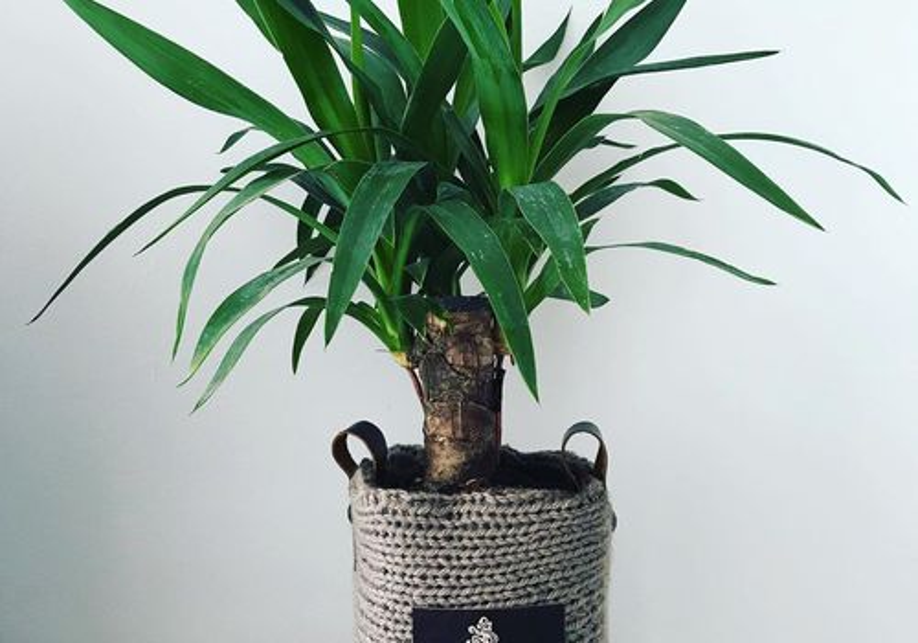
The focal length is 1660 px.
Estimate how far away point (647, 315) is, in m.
1.53
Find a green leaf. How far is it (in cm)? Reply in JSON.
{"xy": [660, 67], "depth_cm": 118.1}
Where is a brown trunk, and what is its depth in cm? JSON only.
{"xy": [461, 394], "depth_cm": 124.0}
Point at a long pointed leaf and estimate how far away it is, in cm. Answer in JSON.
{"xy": [492, 280], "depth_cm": 108.2}
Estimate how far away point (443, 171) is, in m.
1.24
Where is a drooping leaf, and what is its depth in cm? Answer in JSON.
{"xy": [239, 175], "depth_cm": 112.7}
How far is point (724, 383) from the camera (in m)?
1.53
